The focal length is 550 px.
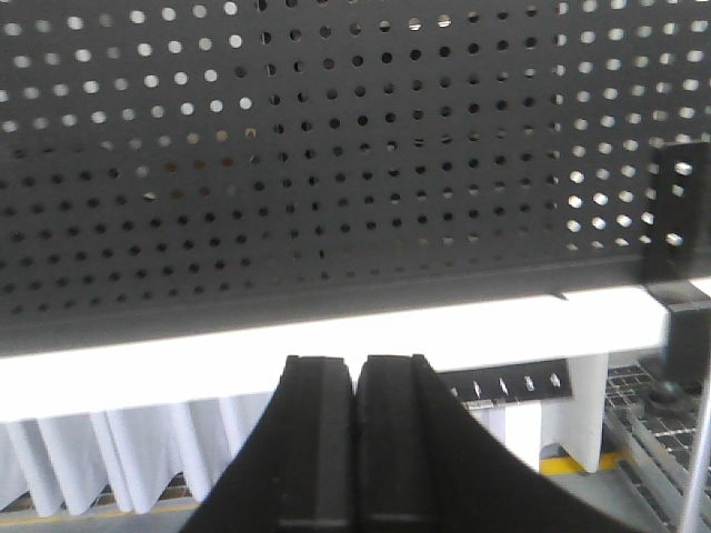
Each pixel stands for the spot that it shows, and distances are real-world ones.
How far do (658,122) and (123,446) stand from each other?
118.5 centimetres

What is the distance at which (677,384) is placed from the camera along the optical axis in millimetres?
353

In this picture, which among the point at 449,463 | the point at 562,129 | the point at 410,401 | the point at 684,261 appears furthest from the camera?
the point at 684,261

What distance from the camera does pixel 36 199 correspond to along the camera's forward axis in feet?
1.054

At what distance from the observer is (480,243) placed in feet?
1.142

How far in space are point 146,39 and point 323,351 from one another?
202 millimetres

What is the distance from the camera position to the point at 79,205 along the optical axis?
0.324 meters

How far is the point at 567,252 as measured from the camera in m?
0.353

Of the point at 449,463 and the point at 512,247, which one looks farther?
the point at 512,247

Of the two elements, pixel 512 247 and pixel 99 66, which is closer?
pixel 99 66

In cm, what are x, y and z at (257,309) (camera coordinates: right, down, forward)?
(-6.2, 3.9, 35.7)

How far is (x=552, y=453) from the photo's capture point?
130.3cm

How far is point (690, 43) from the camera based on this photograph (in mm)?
309

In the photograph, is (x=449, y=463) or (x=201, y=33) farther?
(x=201, y=33)

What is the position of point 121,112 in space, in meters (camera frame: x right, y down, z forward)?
(-0.128, -0.076, 0.306)

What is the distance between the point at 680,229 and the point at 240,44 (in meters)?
0.286

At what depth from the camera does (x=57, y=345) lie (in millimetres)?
357

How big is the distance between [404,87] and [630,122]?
13.4cm

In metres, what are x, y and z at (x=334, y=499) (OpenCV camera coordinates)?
(-0.002, 0.032, 0.072)

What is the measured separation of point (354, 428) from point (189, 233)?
269 millimetres

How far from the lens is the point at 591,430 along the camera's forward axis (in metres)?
1.210

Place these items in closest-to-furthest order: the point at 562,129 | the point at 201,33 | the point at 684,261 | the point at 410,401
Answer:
1. the point at 410,401
2. the point at 201,33
3. the point at 562,129
4. the point at 684,261

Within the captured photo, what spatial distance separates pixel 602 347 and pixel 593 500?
1.029 m
